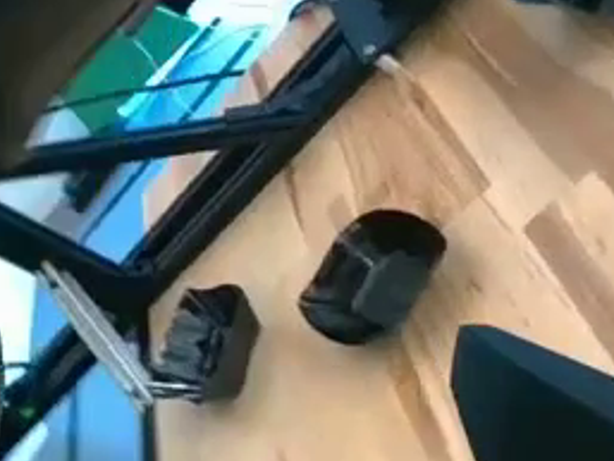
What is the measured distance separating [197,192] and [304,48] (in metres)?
0.16

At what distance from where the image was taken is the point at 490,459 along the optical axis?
4.03 inches

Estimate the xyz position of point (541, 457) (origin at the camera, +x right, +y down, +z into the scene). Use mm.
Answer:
(25, 25, 92)

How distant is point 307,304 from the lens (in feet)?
1.61

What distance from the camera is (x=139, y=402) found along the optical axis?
634 mm

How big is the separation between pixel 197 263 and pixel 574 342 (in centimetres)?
37.4

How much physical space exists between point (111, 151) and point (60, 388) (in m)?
0.29

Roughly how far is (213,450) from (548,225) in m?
0.27

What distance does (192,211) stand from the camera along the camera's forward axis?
2.303 feet

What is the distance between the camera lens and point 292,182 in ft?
2.04

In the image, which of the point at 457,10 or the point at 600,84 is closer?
the point at 600,84

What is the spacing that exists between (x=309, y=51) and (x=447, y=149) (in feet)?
0.67

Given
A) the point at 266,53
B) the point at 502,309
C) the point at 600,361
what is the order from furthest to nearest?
the point at 266,53 > the point at 502,309 > the point at 600,361

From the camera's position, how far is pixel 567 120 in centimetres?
44.1

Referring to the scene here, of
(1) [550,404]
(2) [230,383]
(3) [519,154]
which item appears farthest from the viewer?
(2) [230,383]

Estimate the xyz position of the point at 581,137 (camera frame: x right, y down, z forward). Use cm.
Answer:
(13.8, -4.8, 42.7)

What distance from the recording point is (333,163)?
1.932 ft

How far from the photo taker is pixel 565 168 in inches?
16.71

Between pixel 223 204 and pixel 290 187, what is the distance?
2.84 inches

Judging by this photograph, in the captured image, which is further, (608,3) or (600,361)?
(608,3)

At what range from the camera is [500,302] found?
16.31 inches

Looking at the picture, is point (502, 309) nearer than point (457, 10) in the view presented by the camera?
Yes

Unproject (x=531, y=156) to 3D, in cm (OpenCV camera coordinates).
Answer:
(11.9, -4.0, 44.7)
